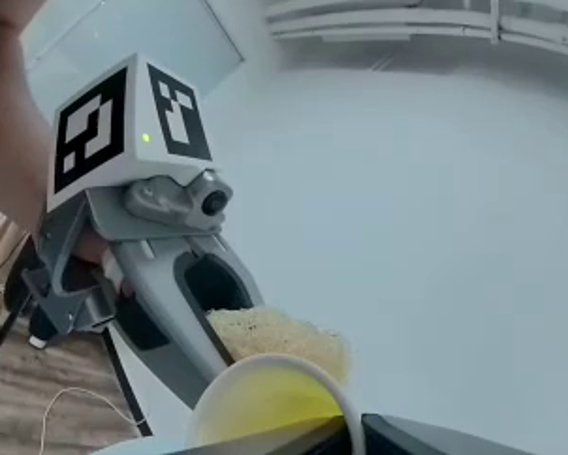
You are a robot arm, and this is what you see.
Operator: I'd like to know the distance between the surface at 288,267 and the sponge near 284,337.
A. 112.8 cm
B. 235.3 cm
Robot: A
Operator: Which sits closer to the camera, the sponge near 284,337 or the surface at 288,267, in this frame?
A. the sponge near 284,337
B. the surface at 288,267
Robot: A
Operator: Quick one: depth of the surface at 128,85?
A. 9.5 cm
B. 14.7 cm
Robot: B
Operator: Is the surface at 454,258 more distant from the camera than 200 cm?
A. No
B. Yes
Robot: A
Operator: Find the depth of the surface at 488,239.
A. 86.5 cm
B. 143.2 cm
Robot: A
